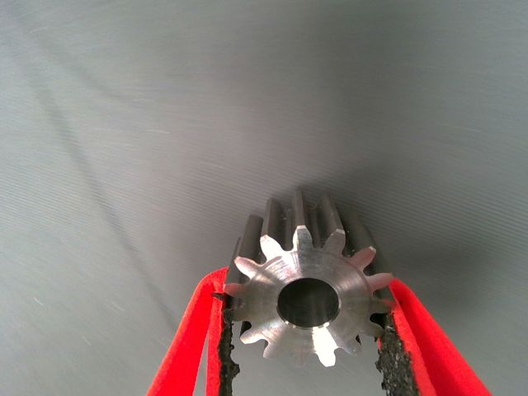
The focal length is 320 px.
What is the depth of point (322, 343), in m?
0.080
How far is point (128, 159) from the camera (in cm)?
10.4
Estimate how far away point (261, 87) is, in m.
0.092
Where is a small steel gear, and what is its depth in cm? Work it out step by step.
Pixel: (307, 301)
Edges: (247, 226), (357, 350)
Span in the image = √((357 - 247)² + (350 - 226)²) = 166 px
Actual span ≈ 4.3 cm
Distance from the camera = focal length × actual span / span in the image = 320 × 4.3 / 166 = 8.3 cm
